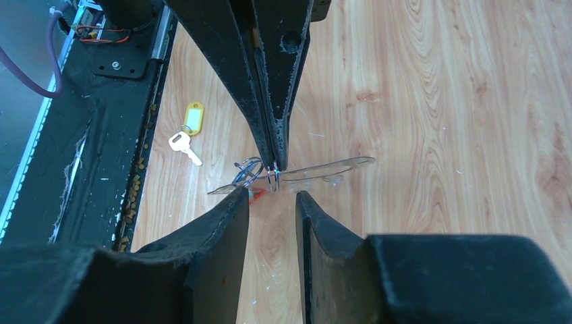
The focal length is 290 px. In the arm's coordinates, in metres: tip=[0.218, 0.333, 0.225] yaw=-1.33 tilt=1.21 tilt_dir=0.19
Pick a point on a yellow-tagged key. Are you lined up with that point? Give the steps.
Yellow-tagged key: pixel (195, 109)
Spot straight below the gripper: (257, 231)
Gap right in the image ≈ -0.086 m
Gap up in the image ≈ 0.157 m
Image right, in the arm's axes = (cos(yaw), sin(yaw)) = (cos(-1.33), sin(-1.33)) = (0.238, -0.971)
Image up, in the arm's axes = (-sin(yaw), cos(yaw)) = (0.971, 0.238)
Move = gap right · image right + gap up · image up = -0.086 · (0.238, -0.971) + 0.157 · (0.971, 0.238) = (0.132, 0.121) m
Target = tip + move = (0.218, 0.333) + (0.132, 0.121) = (0.350, 0.454) m
Distance to move = √(0.132² + 0.121²) = 0.179 m
Lined up (within 0.02 m)? 0.179 ≥ 0.02, so no
